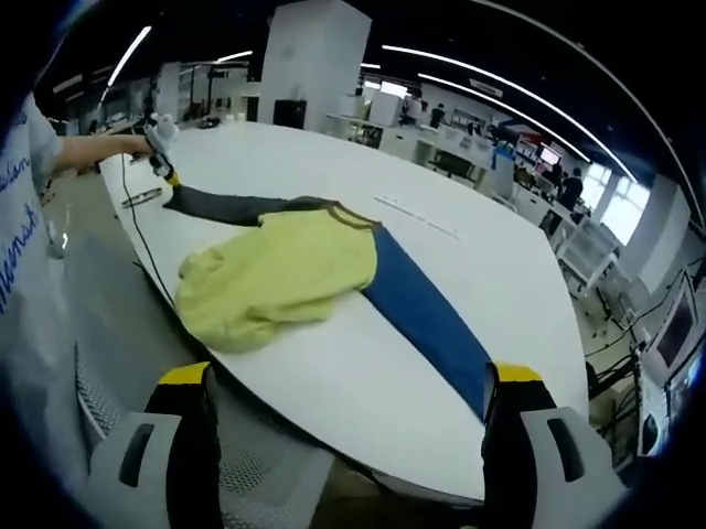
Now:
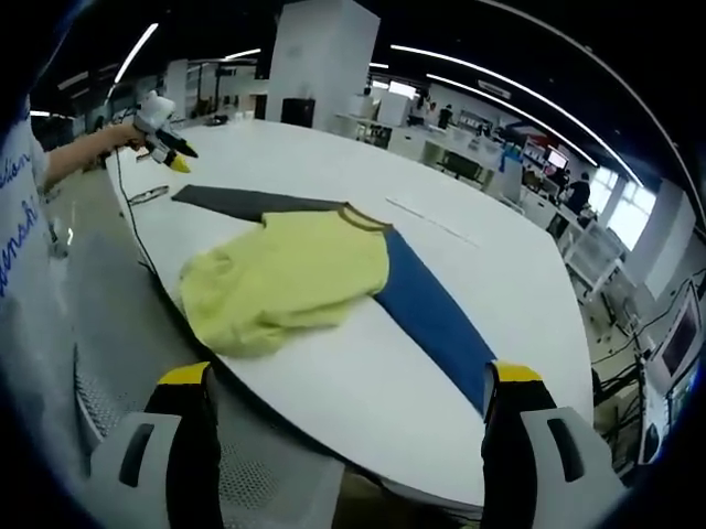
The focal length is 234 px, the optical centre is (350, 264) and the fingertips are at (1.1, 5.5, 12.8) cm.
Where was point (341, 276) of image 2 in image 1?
[329, 272]
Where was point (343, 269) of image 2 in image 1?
[332, 265]
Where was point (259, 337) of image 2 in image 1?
[249, 332]
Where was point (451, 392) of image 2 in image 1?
[441, 387]
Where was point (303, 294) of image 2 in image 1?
[293, 290]
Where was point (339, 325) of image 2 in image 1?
[326, 319]
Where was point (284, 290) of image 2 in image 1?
[273, 286]
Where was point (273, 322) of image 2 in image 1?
[262, 316]
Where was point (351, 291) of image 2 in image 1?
[339, 286]
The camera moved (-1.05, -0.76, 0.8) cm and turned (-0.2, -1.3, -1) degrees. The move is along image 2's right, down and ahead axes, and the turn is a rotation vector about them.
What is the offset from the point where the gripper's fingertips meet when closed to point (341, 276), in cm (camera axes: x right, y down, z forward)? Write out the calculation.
Match in image 1: (329, 272)
Lens distortion: small
Without the rotation = (329, 272) rotated by (0.2, 1.3, 1) degrees = (334, 271)
Parallax in x = 334 − 341 = -7 px, too small to triangulate
Estimated depth ≈ 36.8 cm
Right of the camera ≈ -1.4 cm
Down from the camera ≈ 1.7 cm
From the fingertips = (right, down, depth) − fingertips = (-1.4, 1.7, 36.8) − (1.1, 5.5, 12.8) = (-2.5, -3.8, 24.0) cm
Would the fingertips close on that exact spot? no
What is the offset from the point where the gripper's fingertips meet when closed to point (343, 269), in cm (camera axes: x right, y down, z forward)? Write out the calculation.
Match in image 1: (332, 265)
Lens distortion: small
Without the rotation = (332, 265) rotated by (0.2, 1.3, 1) degrees = (337, 264)
Parallax in x = 337 − 343 = -6 px, too small to triangulate
Estimated depth ≈ 38.6 cm
Right of the camera = (x − centre x) × depth ÷ focal length = (343 − 350) × 38.6 ÷ 234 = -1.2 cm
Down from the camera = (y − centre y) × depth ÷ focal length = (269 − 264) × 38.6 ÷ 234 = 0.8 cm
From the fingertips = (right, down, depth) − fingertips = (-1.2, 0.8, 38.6) − (1.1, 5.5, 12.8) = (-2.3, -4.7, 25.8) cm
Would the fingertips close on that exact spot? no
